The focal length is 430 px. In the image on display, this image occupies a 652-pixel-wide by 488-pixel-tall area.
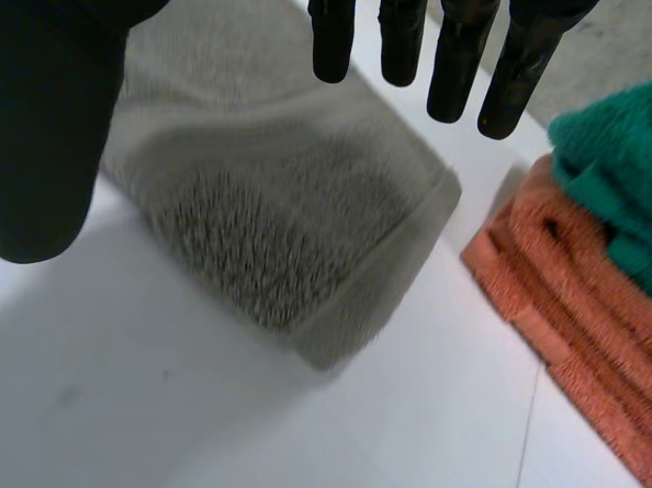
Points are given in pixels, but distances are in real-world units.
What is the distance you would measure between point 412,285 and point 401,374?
0.049m

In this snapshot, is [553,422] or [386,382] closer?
[386,382]

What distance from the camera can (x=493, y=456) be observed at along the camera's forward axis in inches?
6.93

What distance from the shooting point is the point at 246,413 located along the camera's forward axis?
0.129 m

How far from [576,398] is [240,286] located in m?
0.185

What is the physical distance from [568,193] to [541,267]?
38 millimetres

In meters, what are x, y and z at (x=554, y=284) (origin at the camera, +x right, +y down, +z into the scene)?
(0.111, 0.020, 0.212)

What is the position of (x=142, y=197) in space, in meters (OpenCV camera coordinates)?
(-0.064, -0.016, 0.149)

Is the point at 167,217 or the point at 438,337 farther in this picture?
the point at 438,337

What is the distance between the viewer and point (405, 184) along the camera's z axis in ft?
0.832

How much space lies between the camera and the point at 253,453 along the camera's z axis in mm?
124

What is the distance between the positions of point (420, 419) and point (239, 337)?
0.077 m

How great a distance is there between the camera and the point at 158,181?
157mm

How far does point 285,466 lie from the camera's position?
0.127m

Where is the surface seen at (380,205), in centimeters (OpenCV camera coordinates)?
(2.8, -2.0, 22.7)

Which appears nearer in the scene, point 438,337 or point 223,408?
point 223,408

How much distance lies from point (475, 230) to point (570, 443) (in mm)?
124

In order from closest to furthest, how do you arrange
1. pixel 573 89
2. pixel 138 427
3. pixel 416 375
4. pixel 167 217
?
pixel 138 427 → pixel 167 217 → pixel 416 375 → pixel 573 89

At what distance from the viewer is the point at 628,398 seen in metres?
0.214

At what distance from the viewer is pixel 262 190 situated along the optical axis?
0.185 m

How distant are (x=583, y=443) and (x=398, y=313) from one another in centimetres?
11.7

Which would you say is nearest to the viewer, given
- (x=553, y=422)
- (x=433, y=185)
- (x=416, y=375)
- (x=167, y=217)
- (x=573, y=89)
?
(x=167, y=217)

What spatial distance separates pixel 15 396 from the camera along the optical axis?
0.100m
